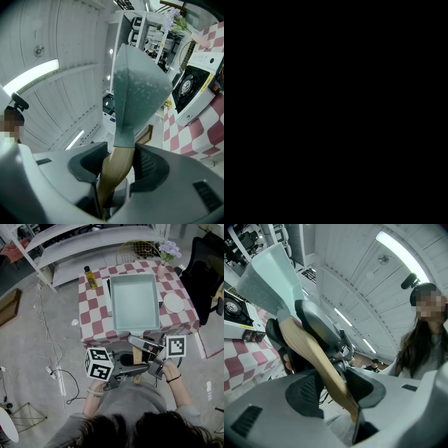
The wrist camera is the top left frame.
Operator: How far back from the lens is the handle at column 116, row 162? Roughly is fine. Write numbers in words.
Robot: six centimetres
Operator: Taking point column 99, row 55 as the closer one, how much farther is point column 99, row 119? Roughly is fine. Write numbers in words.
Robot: two hundred forty-one centimetres
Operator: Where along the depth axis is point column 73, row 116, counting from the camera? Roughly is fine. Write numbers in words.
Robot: two hundred thirty-eight centimetres
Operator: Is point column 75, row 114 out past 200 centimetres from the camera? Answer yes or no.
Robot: yes
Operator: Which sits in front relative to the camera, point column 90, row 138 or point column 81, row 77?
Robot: point column 81, row 77
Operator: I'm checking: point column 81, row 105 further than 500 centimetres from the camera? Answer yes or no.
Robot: no
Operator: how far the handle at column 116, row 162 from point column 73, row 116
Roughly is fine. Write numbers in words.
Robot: two hundred seventy-four centimetres
